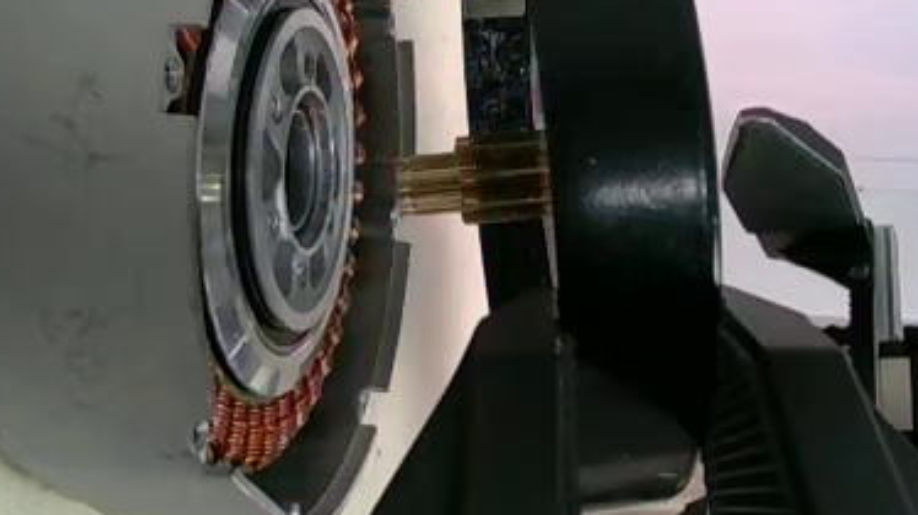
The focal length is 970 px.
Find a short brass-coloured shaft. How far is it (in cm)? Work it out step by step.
Pixel: (470, 182)
Edges: (470, 137), (476, 223)
Apparent size = √((476 - 470)² + (223 - 137)²) = 86 px
Physical size ≈ 1.2 cm
Depth = focal length × physical size / apparent size = 970 × 1.2 / 86 = 13.5 cm
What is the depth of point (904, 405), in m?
0.253
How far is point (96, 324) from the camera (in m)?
0.097
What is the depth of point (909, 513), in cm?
6.3
